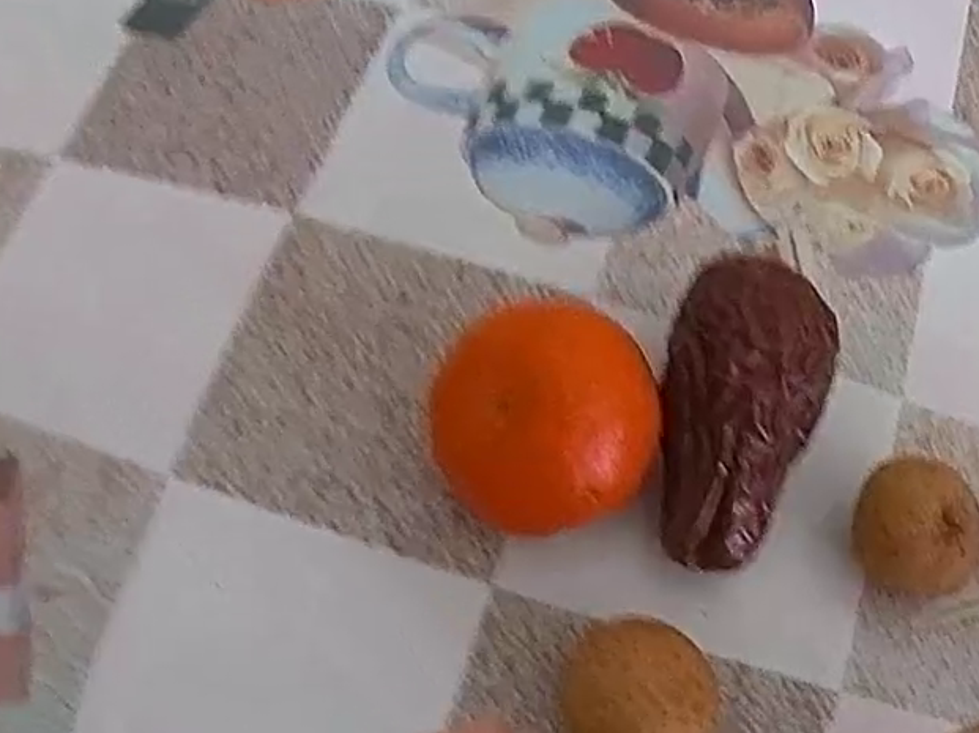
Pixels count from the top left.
Question: Does the small brown nut at 637,694 lie within pixel columns width / 2 to width?
Answer: Yes.

Question: Would rotating the camera to the left push the wrinkly brown fruit at 751,346 further from the centre of view?
Answer: Yes.

Question: Which side of the orange at 541,402 would I tap, right or left as seen in the image, to move it farther from the wrinkly brown fruit at 751,346?
Answer: Right.

Question: If the image is covered over from the top downward, is the wrinkly brown fruit at 751,346 hidden before the small brown nut at 637,694?
Answer: Yes.

Question: Is the left half of the image free of the small brown nut at 637,694?
Answer: Yes.

